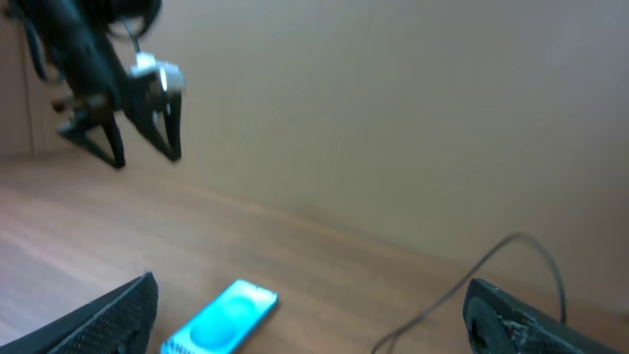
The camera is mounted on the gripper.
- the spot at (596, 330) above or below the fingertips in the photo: Below.
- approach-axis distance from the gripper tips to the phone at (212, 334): 174 mm.
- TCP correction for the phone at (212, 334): 111 mm left, then 235 mm down.
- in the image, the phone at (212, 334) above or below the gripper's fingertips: Below.
